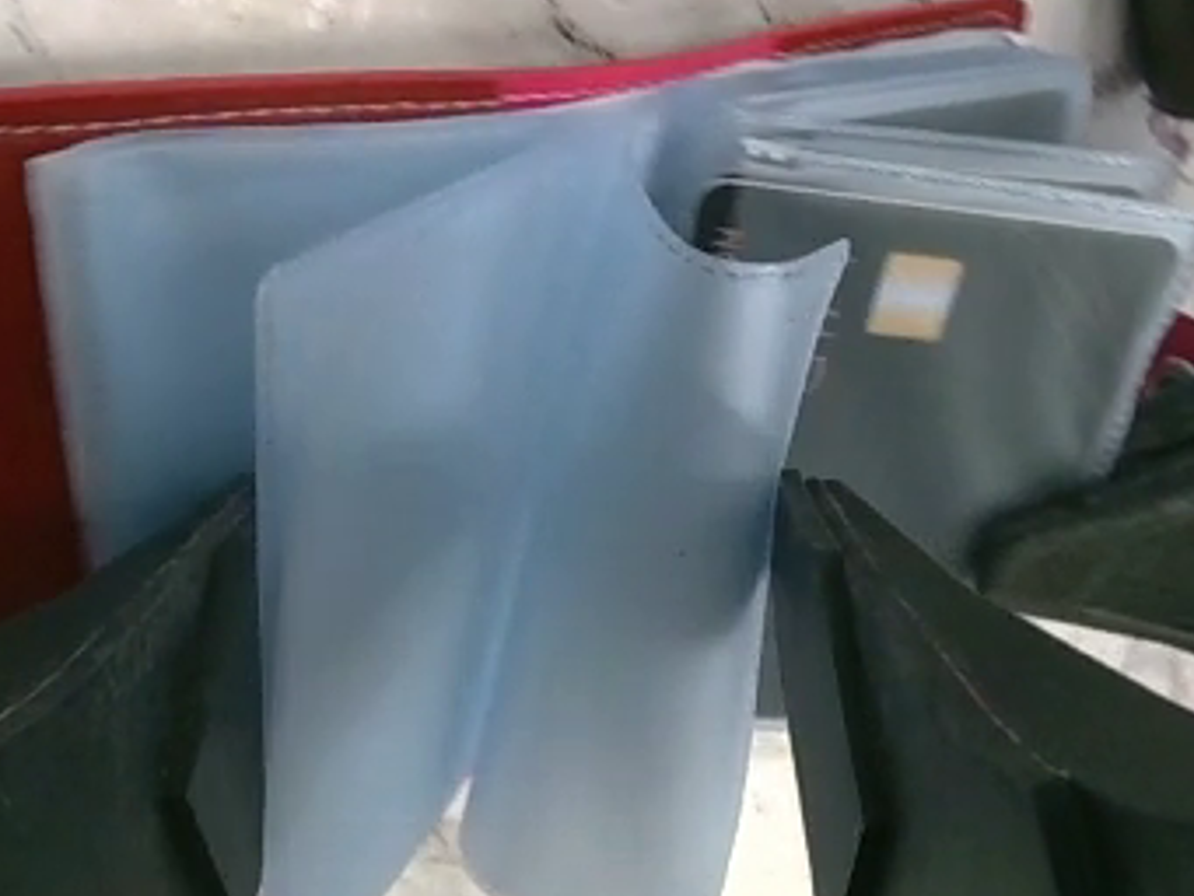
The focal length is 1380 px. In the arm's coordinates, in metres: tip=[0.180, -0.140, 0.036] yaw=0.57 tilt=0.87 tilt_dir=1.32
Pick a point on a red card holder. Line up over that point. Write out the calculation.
Red card holder: at (1, 537)
Spot straight below the gripper: (500, 489)
Offset right in the image ≈ -0.048 m
Offset up in the image ≈ 0.002 m
Image right, in the arm's axes = (cos(yaw), sin(yaw)) = (cos(0.57), sin(0.57)) = (0.842, 0.540)
Image up, in the arm's axes = (-sin(yaw), cos(yaw)) = (-0.540, 0.842)
Move = offset right * image right + offset up * image up = -0.048 * (0.842, 0.540) + 0.002 * (-0.540, 0.842) = (-0.041, -0.024) m
Goal = tip + move = (0.180, -0.140) + (-0.041, -0.024) = (0.139, -0.164) m
Length of the move = sqrt((-0.041)^2 + (-0.024)^2) = 0.048 m
Lined up to begin with (within 0.02 m)? 0.048 >= 0.02, so no
